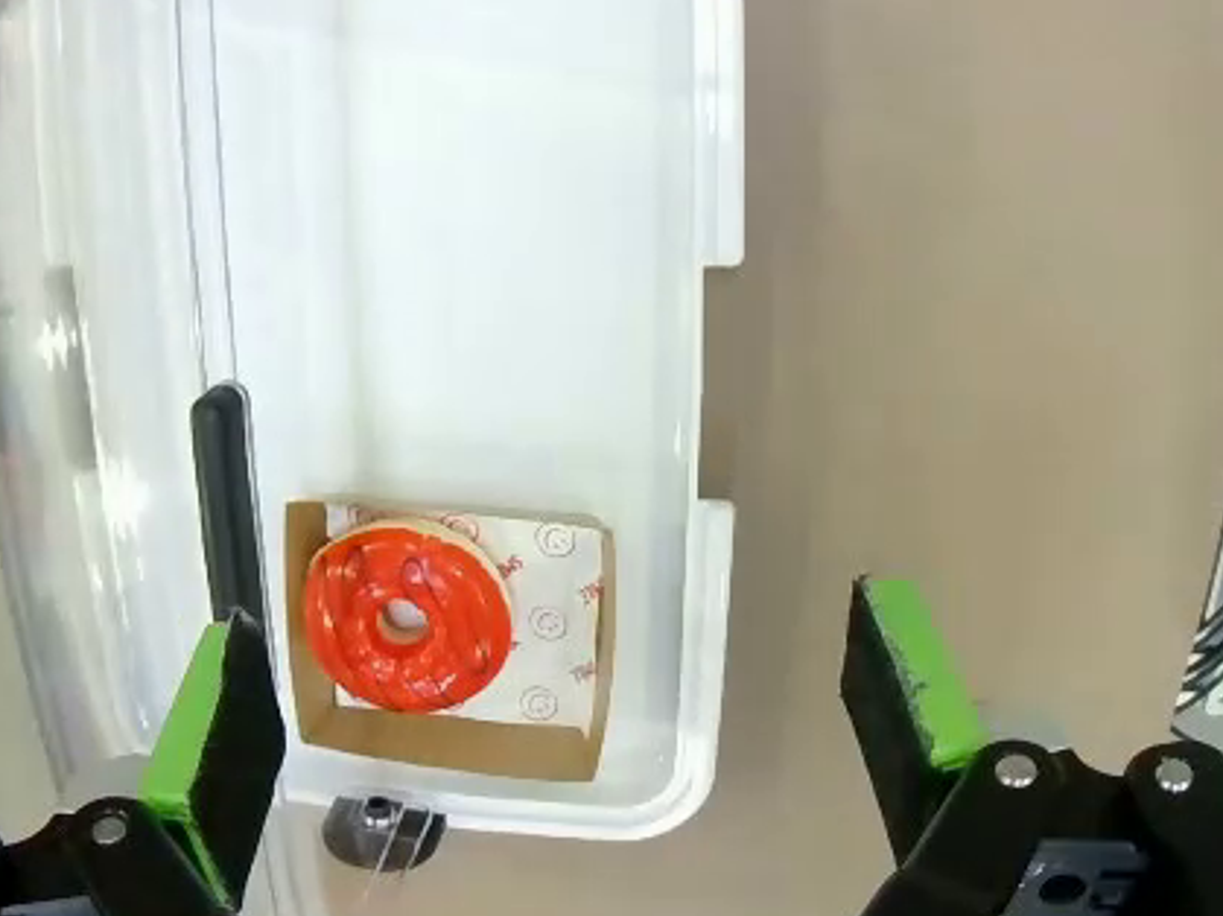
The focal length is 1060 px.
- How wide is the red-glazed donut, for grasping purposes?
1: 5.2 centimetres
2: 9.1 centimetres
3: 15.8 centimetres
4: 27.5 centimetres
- 2: 9.1 centimetres
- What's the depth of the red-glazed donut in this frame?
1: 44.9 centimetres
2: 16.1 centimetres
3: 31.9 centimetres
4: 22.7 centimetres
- 1: 44.9 centimetres
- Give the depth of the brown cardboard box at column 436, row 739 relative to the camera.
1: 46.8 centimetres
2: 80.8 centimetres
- 1: 46.8 centimetres
